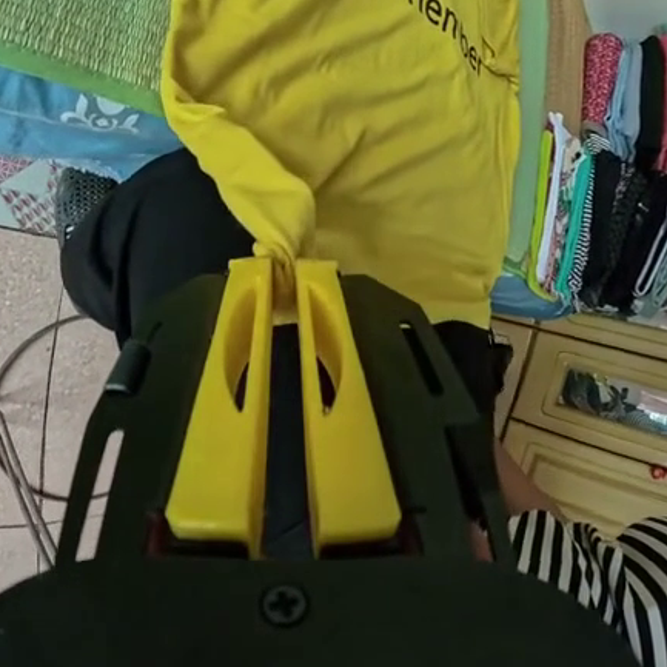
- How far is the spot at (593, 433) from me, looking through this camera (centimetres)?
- 141.3 centimeters
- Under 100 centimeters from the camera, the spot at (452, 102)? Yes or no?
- yes
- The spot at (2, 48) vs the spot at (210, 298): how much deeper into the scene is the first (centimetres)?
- 3.1 centimeters
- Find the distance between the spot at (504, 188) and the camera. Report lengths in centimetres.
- 58.0 centimeters
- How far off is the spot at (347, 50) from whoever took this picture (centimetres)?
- 29.9 centimeters
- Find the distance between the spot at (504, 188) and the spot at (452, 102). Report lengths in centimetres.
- 19.5 centimeters
